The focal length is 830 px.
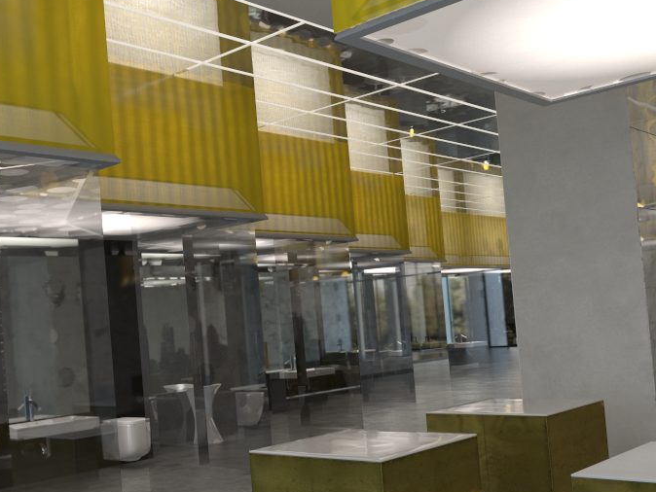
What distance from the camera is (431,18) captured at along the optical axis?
19.4 feet

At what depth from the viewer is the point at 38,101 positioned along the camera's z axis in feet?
23.2

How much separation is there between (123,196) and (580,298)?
6076mm

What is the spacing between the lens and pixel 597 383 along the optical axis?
11.7 m

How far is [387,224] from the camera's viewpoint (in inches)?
867

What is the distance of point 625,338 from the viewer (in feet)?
37.8

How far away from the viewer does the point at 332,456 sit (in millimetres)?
6620

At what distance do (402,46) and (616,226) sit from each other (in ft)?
20.2

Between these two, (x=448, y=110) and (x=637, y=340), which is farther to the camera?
(x=448, y=110)

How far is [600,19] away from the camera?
6445 mm

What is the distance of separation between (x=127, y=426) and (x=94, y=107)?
23.2ft

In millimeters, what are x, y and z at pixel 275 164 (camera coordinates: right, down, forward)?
(-991, -1521, 15928)

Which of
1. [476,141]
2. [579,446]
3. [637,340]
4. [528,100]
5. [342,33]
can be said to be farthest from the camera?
[476,141]

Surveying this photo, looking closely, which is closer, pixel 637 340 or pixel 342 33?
pixel 342 33

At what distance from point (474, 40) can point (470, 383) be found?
22.2 meters

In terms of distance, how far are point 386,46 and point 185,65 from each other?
5873mm

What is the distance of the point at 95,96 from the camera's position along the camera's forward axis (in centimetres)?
762

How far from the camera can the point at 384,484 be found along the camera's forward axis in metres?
6.37

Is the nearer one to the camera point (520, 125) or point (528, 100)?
point (528, 100)

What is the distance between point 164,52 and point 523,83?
504cm

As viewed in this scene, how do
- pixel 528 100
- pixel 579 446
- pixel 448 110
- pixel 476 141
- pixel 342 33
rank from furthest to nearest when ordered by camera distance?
pixel 476 141 → pixel 448 110 → pixel 579 446 → pixel 528 100 → pixel 342 33

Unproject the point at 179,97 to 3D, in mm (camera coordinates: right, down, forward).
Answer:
(-2066, -2096, 11714)

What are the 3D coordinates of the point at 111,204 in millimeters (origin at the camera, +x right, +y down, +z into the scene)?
(-2731, -551, 10391)
